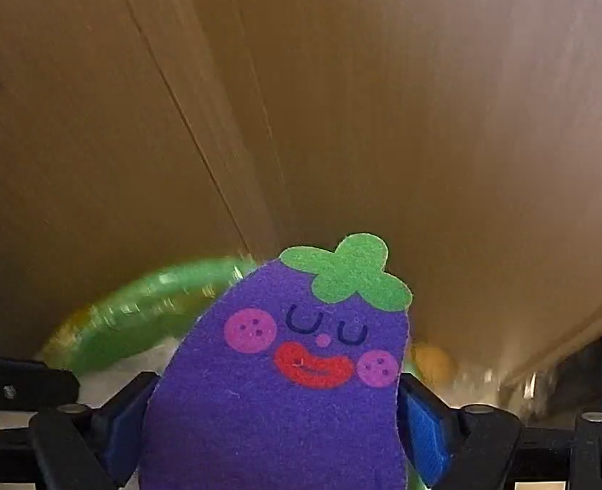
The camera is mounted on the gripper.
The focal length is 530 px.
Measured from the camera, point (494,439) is 0.082 m away.
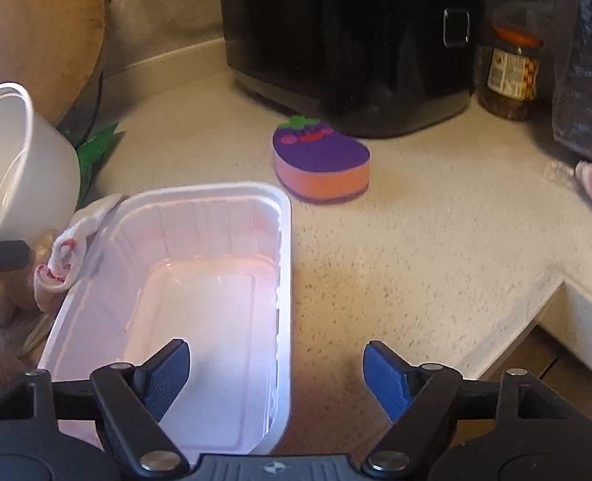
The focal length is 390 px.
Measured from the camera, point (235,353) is 0.213 m away.
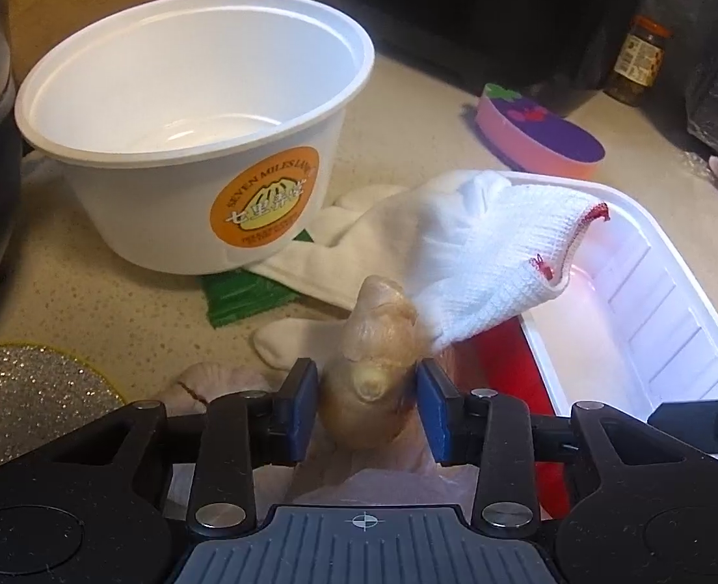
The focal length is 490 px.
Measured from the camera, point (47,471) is 0.065 m away.
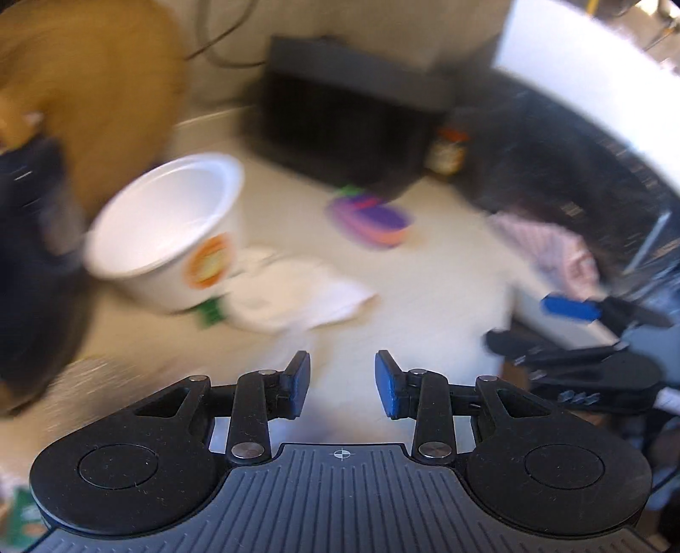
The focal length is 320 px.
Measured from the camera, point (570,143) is 0.390 m away.
